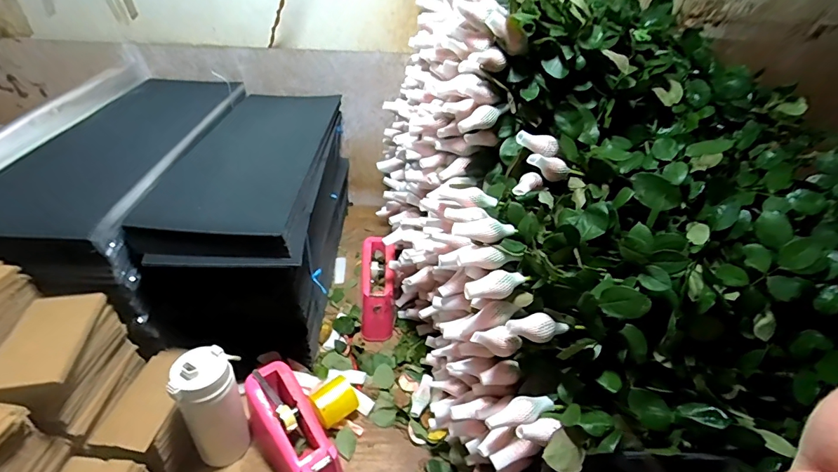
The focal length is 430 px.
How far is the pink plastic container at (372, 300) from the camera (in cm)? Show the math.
Edges: (377, 236), (376, 341)
True size ≈ 21.3 cm
Size in the image = sqrt((377 - 376)^2 + (341 - 236)^2) = 105 px
Distance = focal length * true size / size in the image = 430 * 21.3 / 105 = 87.2 cm
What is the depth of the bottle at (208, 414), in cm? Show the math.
Edges: (200, 346), (216, 467)
True size ≈ 16.8 cm
Size in the image = sqrt((216 - 200)^2 + (467 - 346)^2) = 122 px
Distance = focal length * true size / size in the image = 430 * 16.8 / 122 = 59.2 cm
